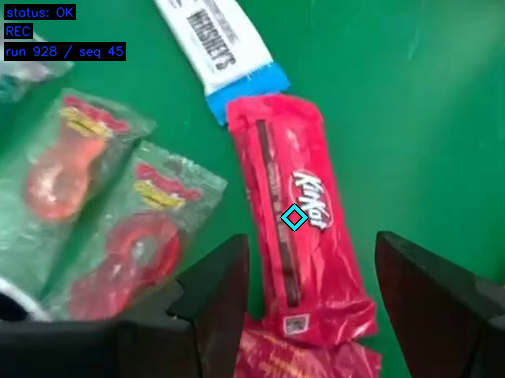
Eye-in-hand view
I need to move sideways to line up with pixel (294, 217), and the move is 0.005 m left.
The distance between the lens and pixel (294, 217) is 0.115 m.
